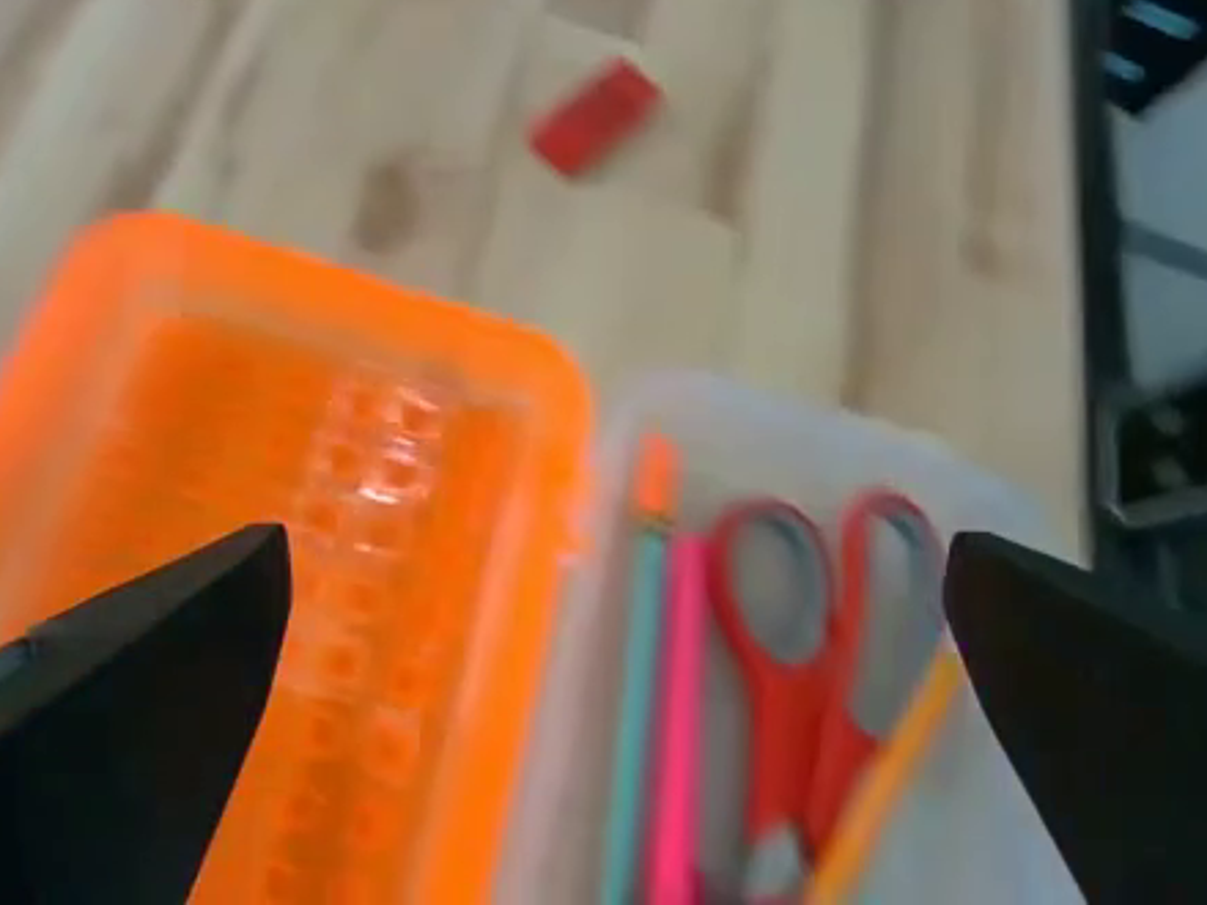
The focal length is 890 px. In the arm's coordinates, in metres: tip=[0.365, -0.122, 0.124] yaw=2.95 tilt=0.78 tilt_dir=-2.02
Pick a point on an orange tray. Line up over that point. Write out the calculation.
Orange tray: at (231, 388)
Spot straight below the gripper: (476, 690)
Offset right in the picture ≈ -0.069 m
Offset up in the picture ≈ 0.077 m
Picture right, in the arm's axes = (cos(yaw), sin(yaw)) = (cos(2.95), sin(2.95)) = (-0.982, 0.190)
Picture up, in the arm's axes = (-sin(yaw), cos(yaw)) = (-0.190, -0.982)
Move = offset right × picture right + offset up × picture up = -0.069 × (-0.982, 0.190) + 0.077 × (-0.190, -0.982) = (0.053, -0.089) m
Goal = tip + move = (0.365, -0.122) + (0.053, -0.089) = (0.418, -0.211) m
Distance to move = √(0.053² + (-0.089)²) = 0.104 m
Lined up already (within 0.02 m)? 0.104 ≥ 0.02, so no
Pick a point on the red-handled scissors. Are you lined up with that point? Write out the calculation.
Red-handled scissors: at (810, 741)
Spot straight below the gripper: (476, 690)
Offset right in the picture ≈ 0.089 m
Offset up in the picture ≈ -0.012 m
Picture right, in the arm's axes = (cos(yaw), sin(yaw)) = (cos(2.95), sin(2.95)) = (-0.982, 0.190)
Picture up, in the arm's axes = (-sin(yaw), cos(yaw)) = (-0.190, -0.982)
Move = offset right × picture right + offset up × picture up = 0.089 × (-0.982, 0.190) + (-0.012) × (-0.190, -0.982) = (-0.085, 0.029) m
Goal = tip + move = (0.365, -0.122) + (-0.085, 0.029) = (0.280, -0.093) m
Distance to move = √((-0.085)² + 0.029²) = 0.090 m
Lined up (within 0.02 m)? 0.090 ≥ 0.02, so no
